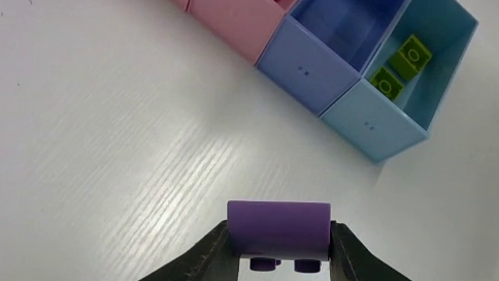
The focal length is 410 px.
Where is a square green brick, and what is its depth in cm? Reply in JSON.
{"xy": [384, 80], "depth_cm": 40.4}
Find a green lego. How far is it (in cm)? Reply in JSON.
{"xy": [413, 56], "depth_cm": 42.6}
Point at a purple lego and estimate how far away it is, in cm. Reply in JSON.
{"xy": [271, 229], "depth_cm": 13.4}
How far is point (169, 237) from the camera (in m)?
0.29
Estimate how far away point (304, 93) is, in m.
0.36
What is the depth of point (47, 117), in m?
0.28
